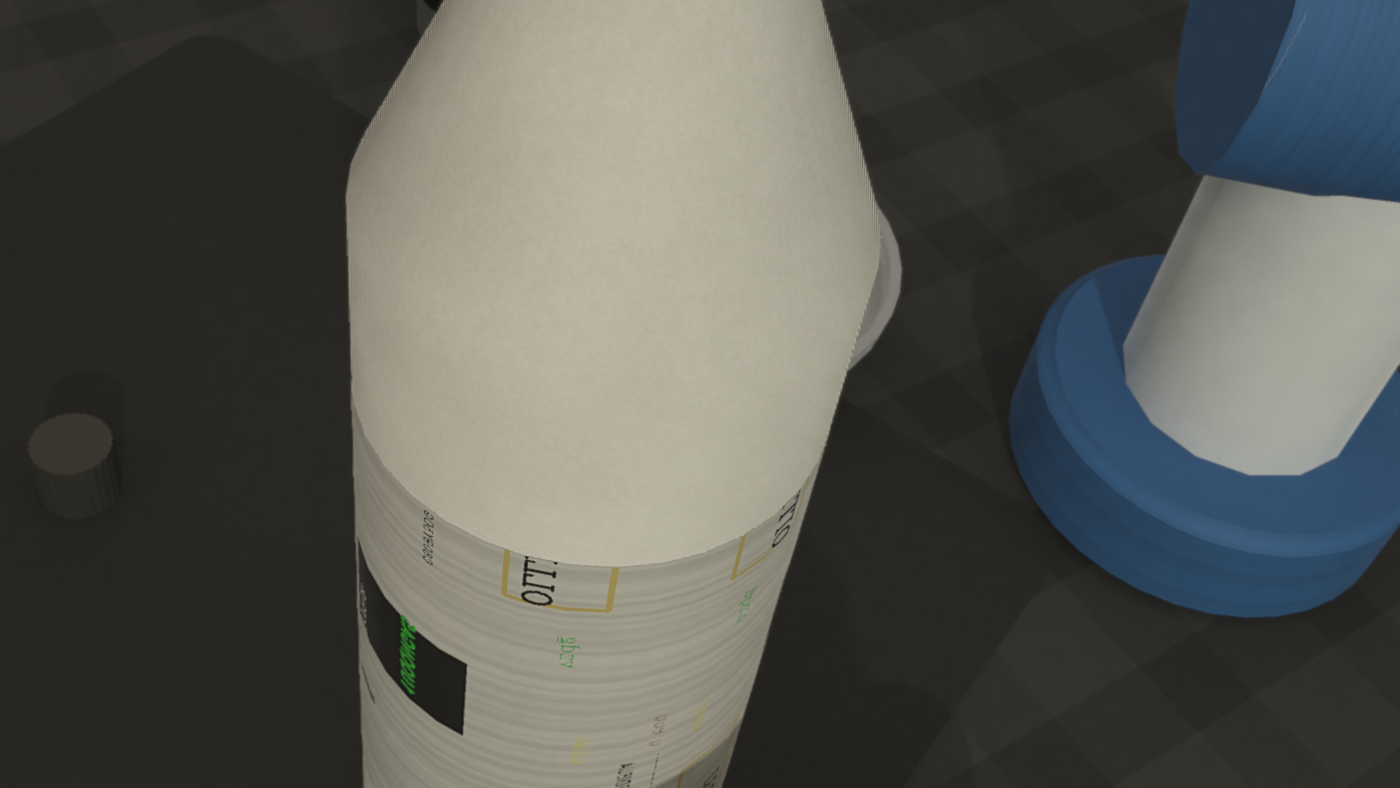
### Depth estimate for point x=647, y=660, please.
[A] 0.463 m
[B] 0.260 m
B

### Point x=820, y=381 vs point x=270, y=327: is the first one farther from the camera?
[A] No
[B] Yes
A

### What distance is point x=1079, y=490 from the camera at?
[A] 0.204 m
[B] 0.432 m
B

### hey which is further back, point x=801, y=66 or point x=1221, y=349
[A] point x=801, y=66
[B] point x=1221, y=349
B

